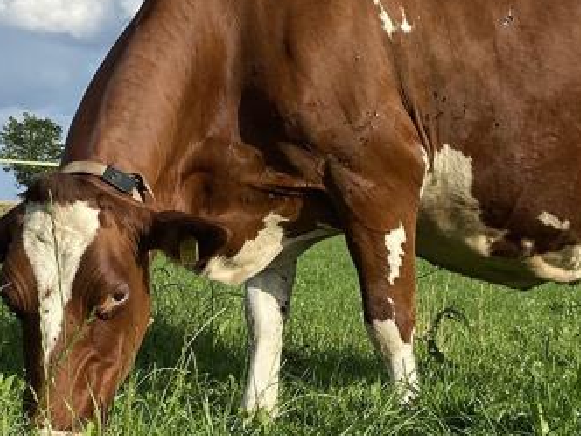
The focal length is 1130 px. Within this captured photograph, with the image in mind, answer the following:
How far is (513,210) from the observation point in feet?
20.0

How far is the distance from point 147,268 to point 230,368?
211cm

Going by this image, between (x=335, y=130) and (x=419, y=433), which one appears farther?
(x=335, y=130)

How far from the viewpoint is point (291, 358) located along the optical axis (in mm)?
7273

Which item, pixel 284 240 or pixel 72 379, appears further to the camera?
pixel 284 240

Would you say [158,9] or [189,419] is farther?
[158,9]

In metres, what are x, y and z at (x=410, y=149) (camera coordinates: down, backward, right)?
(-0.33, -5.56, 0.59)

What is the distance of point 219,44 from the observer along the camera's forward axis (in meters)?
5.51

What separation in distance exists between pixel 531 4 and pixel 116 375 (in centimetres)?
310

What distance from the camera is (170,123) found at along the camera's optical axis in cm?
524

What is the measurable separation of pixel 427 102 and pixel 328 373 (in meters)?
1.94

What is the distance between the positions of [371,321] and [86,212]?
168cm

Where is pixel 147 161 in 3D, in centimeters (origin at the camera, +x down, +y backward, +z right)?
(-25, -508, -63)

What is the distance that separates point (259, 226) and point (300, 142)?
20.3 inches

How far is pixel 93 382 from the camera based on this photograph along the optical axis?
436 cm

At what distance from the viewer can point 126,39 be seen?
555cm

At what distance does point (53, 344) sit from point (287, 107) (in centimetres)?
182

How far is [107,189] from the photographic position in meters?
4.55

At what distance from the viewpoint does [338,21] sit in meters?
5.51

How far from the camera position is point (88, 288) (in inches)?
170

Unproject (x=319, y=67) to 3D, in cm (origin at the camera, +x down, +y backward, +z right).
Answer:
(-71, -542, 14)
